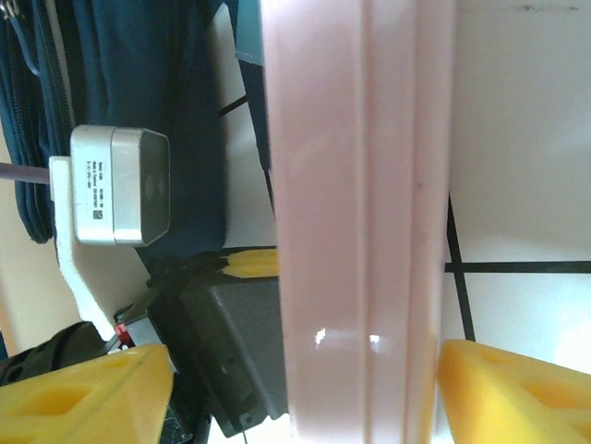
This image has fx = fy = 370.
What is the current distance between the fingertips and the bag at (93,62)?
18 cm.
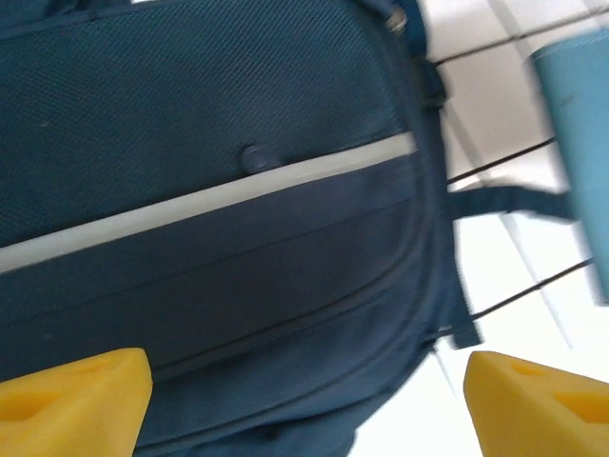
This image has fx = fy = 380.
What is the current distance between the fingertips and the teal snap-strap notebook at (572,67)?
15 cm.
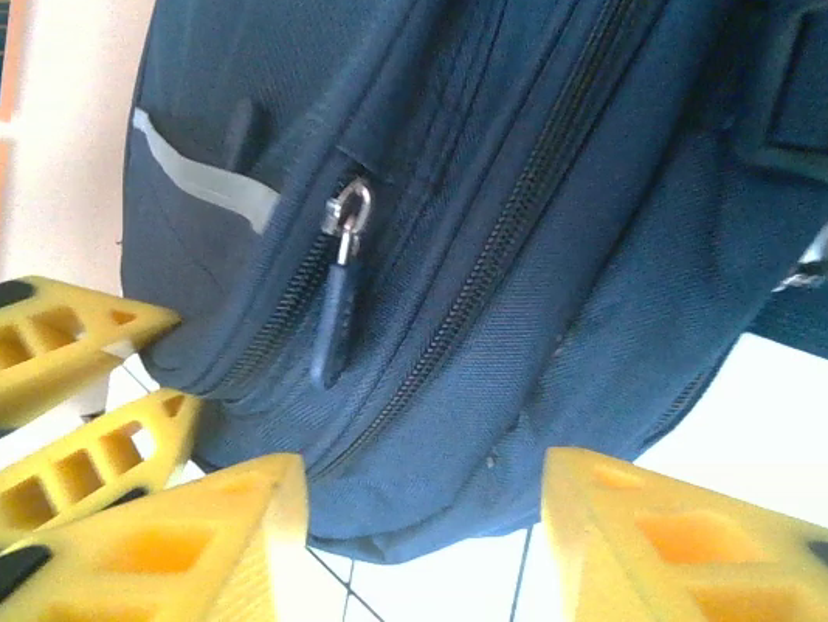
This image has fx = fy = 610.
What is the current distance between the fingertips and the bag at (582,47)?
9 cm.
